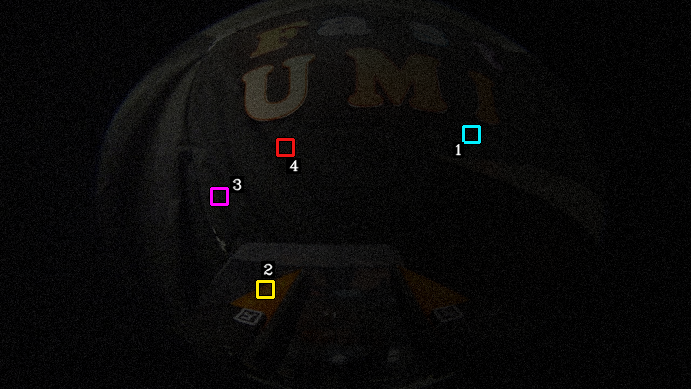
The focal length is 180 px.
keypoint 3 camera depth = 66.6 centimeters
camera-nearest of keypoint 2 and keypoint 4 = keypoint 2
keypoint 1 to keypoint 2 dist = 79.3 centimeters
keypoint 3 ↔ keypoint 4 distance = 43.2 centimeters
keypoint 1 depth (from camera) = 53.6 centimeters
